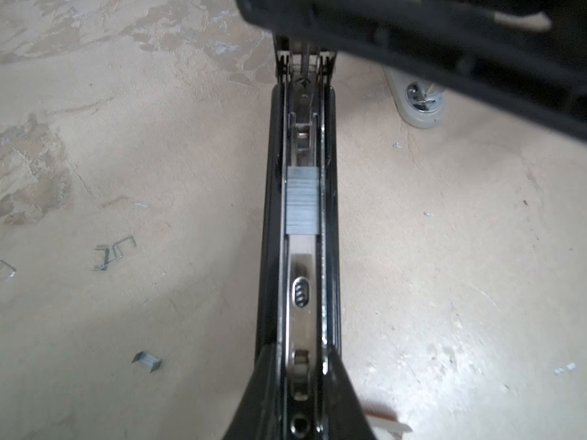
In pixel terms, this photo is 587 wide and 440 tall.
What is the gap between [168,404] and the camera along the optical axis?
14.4 centimetres

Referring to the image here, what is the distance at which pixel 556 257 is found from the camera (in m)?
0.173

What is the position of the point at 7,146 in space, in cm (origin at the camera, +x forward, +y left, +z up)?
(18.3, 20.5, 5.0)

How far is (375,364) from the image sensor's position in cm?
15.2

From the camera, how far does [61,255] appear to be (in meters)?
0.164

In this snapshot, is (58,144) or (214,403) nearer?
(214,403)

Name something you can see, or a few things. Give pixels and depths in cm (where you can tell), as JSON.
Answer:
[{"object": "staples", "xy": [301, 202]}, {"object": "tabletop", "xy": [500, 270], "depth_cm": 16.9}, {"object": "stapler", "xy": [269, 230]}]

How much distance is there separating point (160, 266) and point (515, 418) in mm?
228

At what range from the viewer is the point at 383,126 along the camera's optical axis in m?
0.196

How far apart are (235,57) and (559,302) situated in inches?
11.39

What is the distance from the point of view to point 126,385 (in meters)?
0.146

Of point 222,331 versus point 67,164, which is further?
point 67,164

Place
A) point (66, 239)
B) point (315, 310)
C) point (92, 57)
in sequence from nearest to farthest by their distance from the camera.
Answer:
point (315, 310) → point (66, 239) → point (92, 57)

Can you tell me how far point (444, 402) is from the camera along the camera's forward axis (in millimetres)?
148

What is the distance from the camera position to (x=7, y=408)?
0.142m

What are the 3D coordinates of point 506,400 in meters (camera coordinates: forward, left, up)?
(0.149, -0.125, -0.099)

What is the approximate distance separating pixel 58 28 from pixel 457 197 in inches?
13.68

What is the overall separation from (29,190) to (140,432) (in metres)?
0.163
